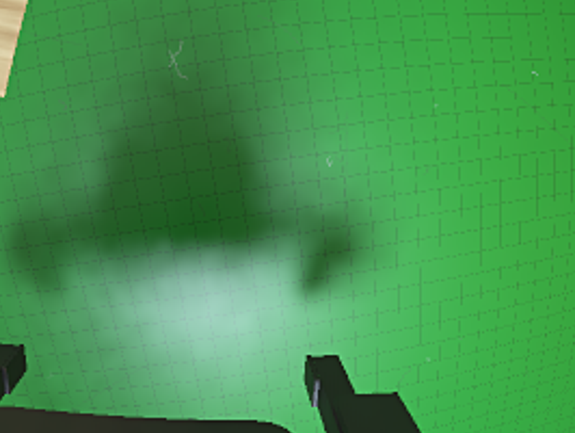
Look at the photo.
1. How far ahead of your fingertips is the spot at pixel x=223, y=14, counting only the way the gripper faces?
3.7 cm
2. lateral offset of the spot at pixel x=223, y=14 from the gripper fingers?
2.2 cm to the right
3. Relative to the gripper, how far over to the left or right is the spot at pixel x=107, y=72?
2.3 cm to the left
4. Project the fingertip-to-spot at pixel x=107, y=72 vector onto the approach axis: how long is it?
3.8 cm
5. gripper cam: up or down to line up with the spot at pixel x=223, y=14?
up
